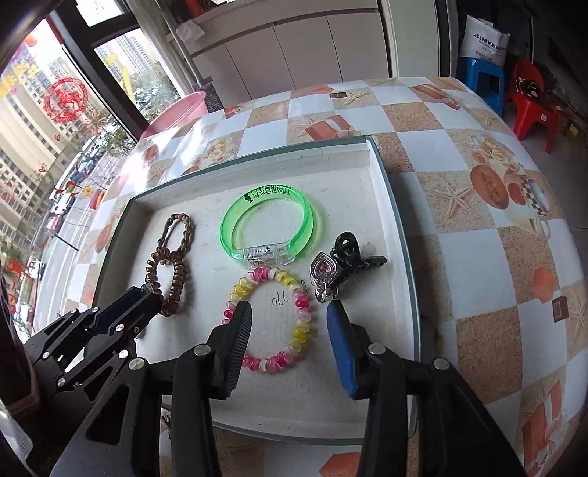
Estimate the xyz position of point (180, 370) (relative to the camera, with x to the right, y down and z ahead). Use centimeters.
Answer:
(-3.7, 4.2, 6.4)

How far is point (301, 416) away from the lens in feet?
0.375

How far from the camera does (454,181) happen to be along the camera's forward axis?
0.513 ft

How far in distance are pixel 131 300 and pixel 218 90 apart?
1441 mm

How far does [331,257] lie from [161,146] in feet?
1.335

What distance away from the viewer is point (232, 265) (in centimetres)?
17.9

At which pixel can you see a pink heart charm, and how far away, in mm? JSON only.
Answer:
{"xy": [324, 268], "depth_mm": 146}

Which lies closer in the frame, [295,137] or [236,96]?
[295,137]

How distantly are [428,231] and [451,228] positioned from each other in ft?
0.072

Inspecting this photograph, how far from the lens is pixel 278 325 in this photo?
14.5 cm

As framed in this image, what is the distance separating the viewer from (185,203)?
240 mm

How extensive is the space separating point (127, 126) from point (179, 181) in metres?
1.079

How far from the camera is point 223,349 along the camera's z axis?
0.080 meters

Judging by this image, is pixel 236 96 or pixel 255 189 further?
pixel 236 96

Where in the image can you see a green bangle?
(268, 228)

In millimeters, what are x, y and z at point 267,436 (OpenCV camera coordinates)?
(-11, 96, 87)

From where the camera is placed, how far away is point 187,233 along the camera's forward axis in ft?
0.679

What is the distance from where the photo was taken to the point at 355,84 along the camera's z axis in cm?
27.8

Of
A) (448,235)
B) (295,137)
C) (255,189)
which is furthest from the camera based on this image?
(295,137)
